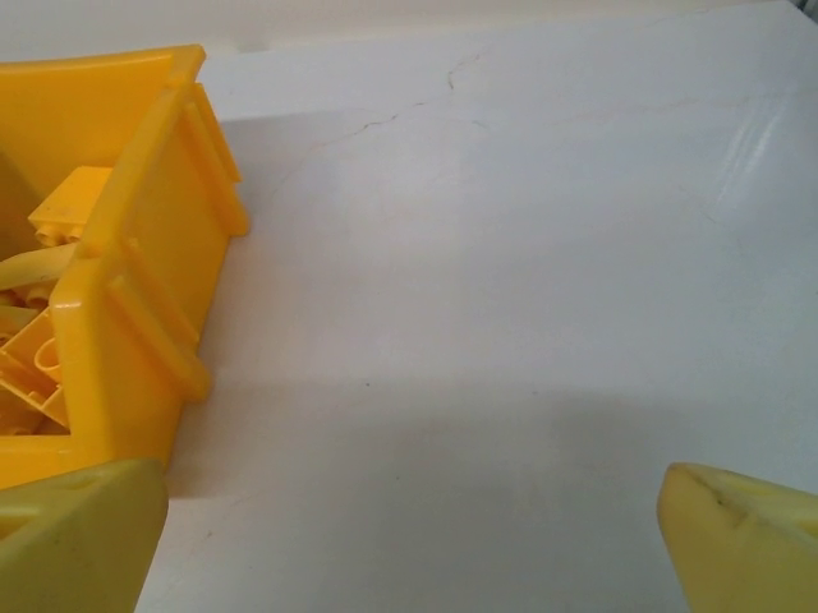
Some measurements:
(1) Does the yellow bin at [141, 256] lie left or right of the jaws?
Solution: Left.
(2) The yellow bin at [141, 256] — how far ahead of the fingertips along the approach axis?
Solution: 68 mm.
